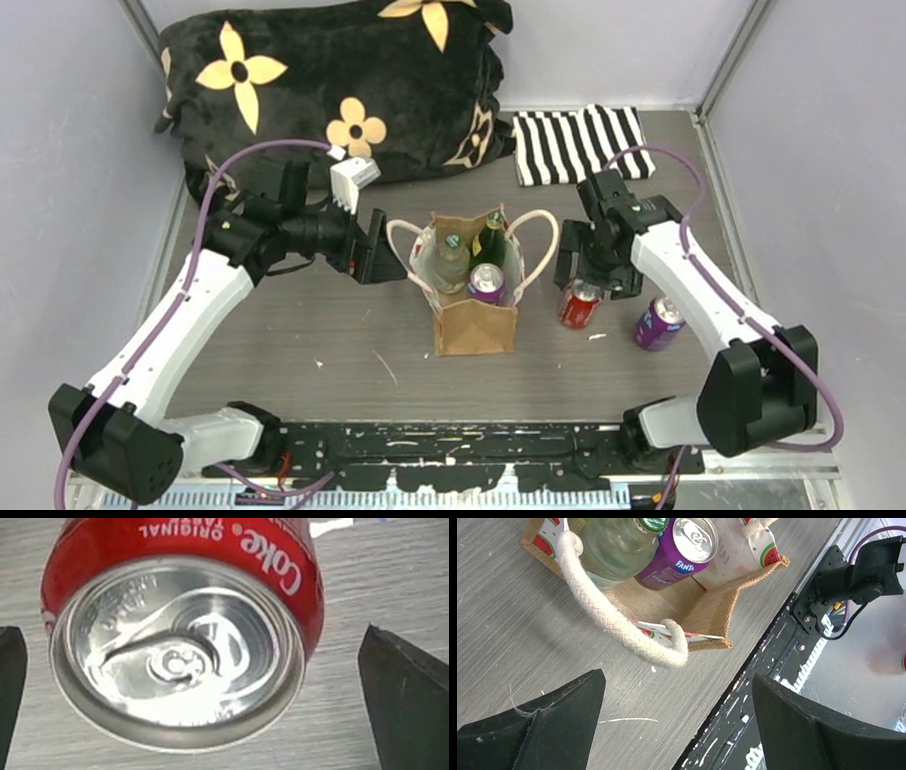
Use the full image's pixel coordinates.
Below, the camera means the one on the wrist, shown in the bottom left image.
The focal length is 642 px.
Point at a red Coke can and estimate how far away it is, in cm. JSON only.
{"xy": [184, 591], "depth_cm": 12.6}
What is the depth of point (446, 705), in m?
0.10
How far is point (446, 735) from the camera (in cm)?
9.8
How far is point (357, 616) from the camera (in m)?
0.27
